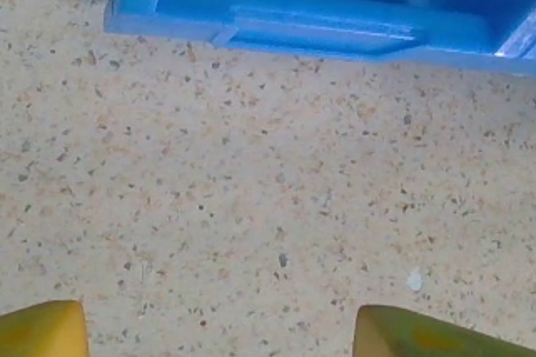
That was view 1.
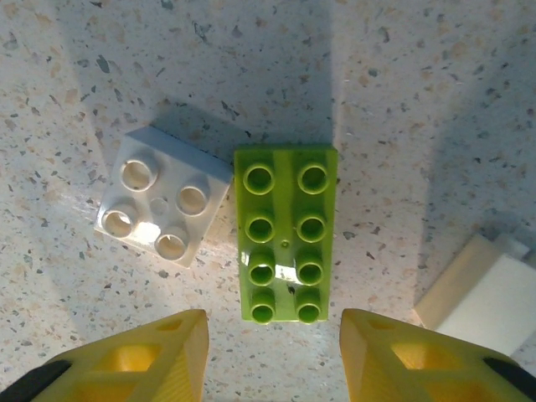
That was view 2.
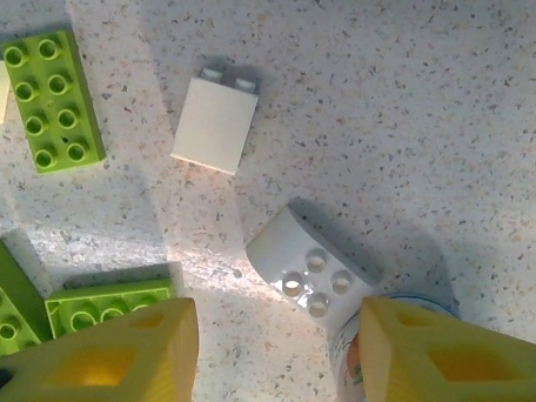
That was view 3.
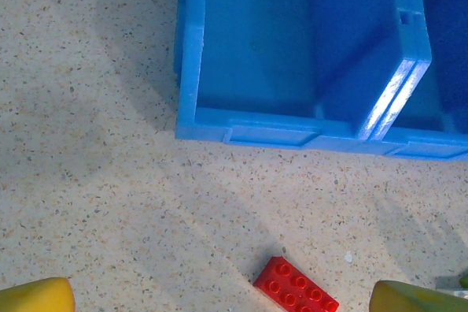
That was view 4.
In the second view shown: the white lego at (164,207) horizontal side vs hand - left
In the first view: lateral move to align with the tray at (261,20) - right 13 mm
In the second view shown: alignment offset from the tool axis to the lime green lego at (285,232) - right 4 mm, up 17 mm
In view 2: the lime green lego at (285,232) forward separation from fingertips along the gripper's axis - 23 mm
